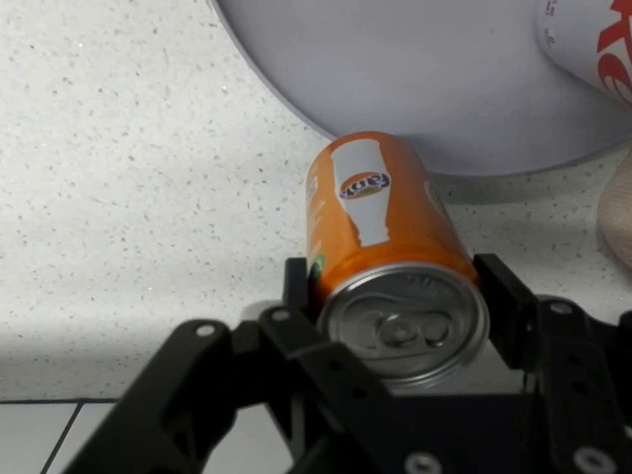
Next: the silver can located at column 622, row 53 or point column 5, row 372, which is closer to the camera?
It's the silver can located at column 622, row 53.

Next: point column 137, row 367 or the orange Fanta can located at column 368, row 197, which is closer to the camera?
It's the orange Fanta can located at column 368, row 197.

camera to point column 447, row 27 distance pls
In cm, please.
About 22.2 cm from the camera.

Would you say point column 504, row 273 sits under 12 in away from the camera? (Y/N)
Y.

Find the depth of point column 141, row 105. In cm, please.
Close to 25.1 cm.

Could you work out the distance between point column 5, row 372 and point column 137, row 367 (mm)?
About 107 mm, straight-line.

